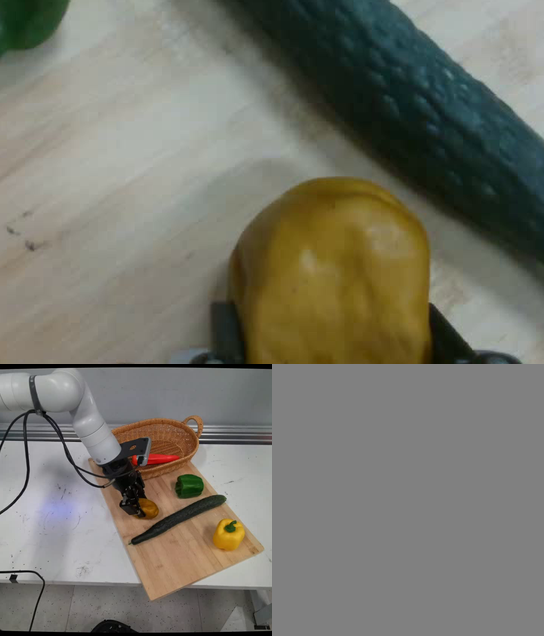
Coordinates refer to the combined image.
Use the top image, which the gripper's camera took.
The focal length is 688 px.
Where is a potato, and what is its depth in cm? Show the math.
Location: (336, 310)
Endpoints: (239, 314), (428, 309)
Apparent size = √((428 − 239)² + (314 − 309)²) = 189 px
True size ≈ 4.4 cm
Distance = focal length × true size ÷ apparent size = 688 × 4.4 ÷ 189 = 16.0 cm
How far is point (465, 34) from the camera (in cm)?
24.8
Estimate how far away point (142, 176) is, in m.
0.232
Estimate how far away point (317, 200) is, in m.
0.170
